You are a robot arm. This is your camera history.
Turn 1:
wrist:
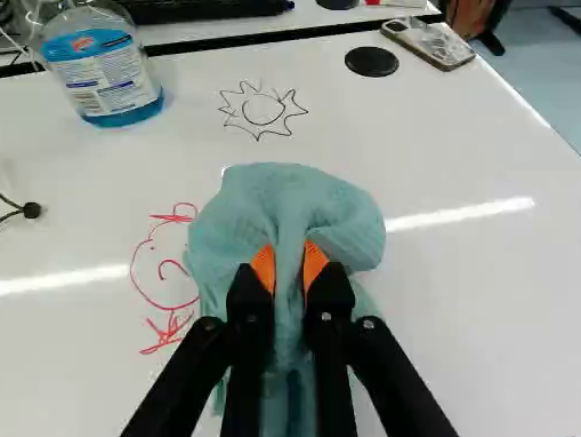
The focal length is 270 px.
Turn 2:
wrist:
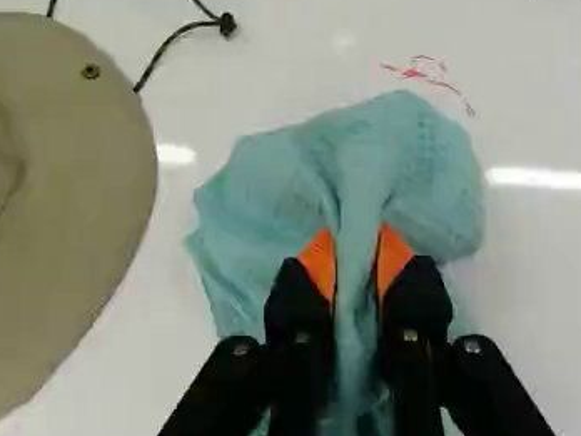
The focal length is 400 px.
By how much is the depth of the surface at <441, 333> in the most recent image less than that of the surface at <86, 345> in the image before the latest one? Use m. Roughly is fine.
0.11 metres
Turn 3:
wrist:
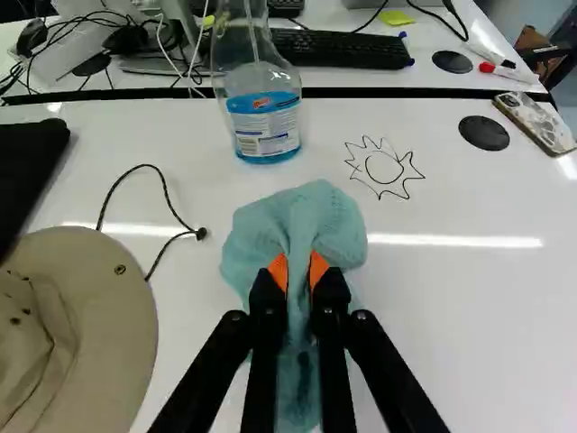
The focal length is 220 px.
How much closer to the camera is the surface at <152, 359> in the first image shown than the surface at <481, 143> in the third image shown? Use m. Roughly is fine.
0.15 metres
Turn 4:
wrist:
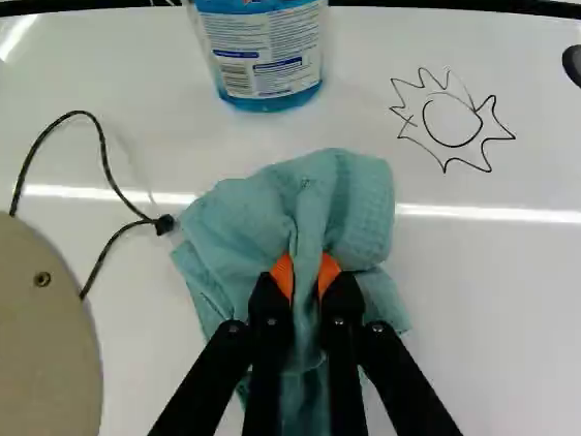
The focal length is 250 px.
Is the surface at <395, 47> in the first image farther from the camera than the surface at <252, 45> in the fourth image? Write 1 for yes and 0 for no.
1
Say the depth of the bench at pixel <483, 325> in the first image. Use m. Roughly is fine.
0.25 metres
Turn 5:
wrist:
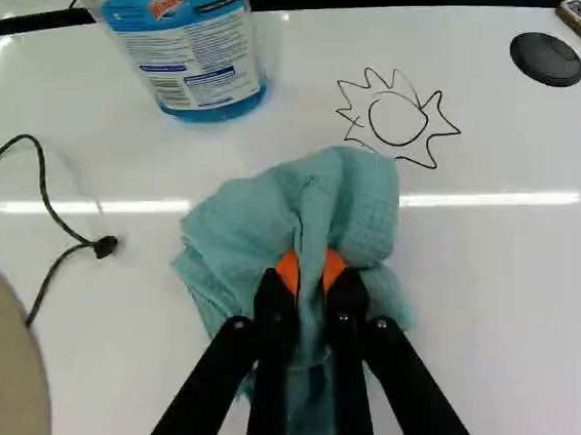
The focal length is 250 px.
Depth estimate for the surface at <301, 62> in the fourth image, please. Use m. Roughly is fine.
0.22 metres
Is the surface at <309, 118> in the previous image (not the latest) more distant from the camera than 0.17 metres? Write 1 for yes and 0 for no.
1
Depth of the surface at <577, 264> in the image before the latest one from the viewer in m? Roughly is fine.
0.20 metres
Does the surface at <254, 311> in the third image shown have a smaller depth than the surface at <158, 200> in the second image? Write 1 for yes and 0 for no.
1
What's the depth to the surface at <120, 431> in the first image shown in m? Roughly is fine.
0.20 metres
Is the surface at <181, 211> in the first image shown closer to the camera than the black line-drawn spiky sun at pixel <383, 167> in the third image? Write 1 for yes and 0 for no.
1
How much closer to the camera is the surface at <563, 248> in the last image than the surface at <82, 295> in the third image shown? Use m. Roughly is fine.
0.06 metres
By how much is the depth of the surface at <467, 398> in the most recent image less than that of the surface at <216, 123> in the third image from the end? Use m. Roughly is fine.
0.23 metres
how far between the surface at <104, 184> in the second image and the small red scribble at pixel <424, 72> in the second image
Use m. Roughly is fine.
0.24 metres
